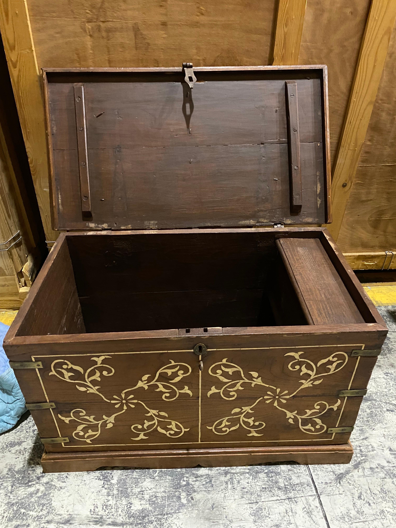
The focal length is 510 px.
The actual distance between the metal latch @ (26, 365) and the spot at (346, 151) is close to 4 ft.
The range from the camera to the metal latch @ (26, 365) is 4 ft.
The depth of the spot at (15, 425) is 5 ft.
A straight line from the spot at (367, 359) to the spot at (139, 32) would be 4 ft long.
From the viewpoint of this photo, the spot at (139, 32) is 5 ft away.
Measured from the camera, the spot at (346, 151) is 6 ft away.
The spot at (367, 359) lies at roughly 4 ft from the camera.
